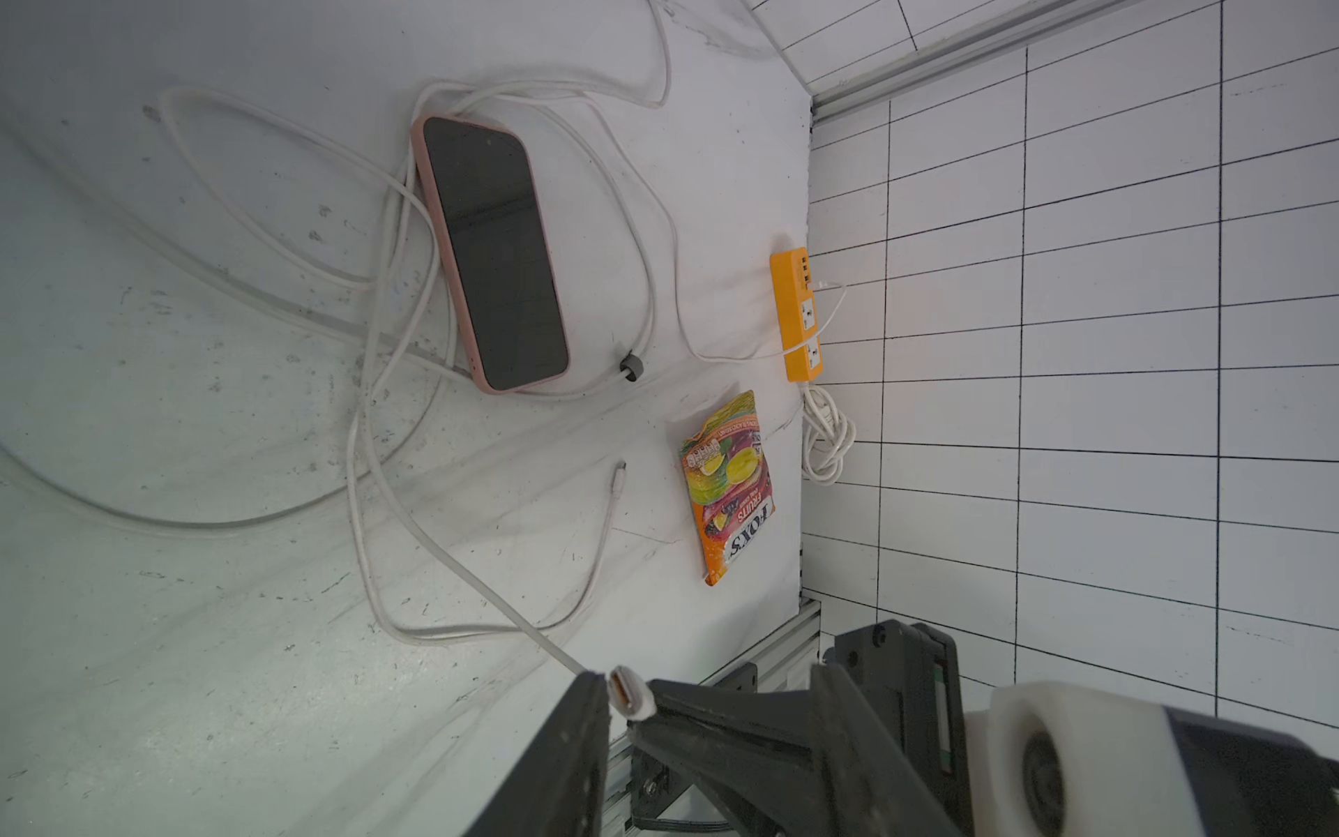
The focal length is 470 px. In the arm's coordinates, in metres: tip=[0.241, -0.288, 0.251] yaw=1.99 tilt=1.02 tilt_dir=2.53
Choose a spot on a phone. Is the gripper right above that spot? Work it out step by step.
Phone: pixel (471, 158)
Where the gripper would land: (302, 525)
Error right in the picture ~ 0.076 m
Error up in the picture ~ 0.193 m
Picture right, in the arm's axes = (cos(yaw), sin(yaw)) = (cos(1.99), sin(1.99)) = (-0.407, 0.913)
Picture up, in the arm's axes = (-sin(yaw), cos(yaw)) = (-0.913, -0.407)
Move = error right * picture right + error up * picture up = 0.076 * (-0.407, 0.913) + 0.193 * (-0.913, -0.407) = (-0.207, -0.009) m
New position = tip + move = (0.241, -0.288) + (-0.207, -0.009) = (0.034, -0.297) m
Length of the move = sqrt((-0.207)**2 + (-0.009)**2) = 0.207 m
Lined up (within 0.02 m)? 0.207 >= 0.02, so no
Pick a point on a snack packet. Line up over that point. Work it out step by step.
Snack packet: pixel (727, 475)
Where the gripper would land: (302, 525)
Error right in the picture ~ 0.336 m
Error up in the picture ~ -0.007 m (as if seen from straight overhead; perspective puts the point's pixel above the landing spot)
Picture right, in the arm's axes = (cos(yaw), sin(yaw)) = (cos(1.99), sin(1.99)) = (-0.407, 0.913)
Picture up, in the arm's axes = (-sin(yaw), cos(yaw)) = (-0.913, -0.407)
Move = error right * picture right + error up * picture up = 0.336 * (-0.407, 0.913) + (-0.007) * (-0.913, -0.407) = (-0.130, 0.310) m
New position = tip + move = (0.241, -0.288) + (-0.130, 0.310) = (0.111, 0.022) m
Length of the move = sqrt((-0.130)**2 + 0.310**2) = 0.336 m
Lined up before moving (within 0.02 m)? 0.336 >= 0.02, so no
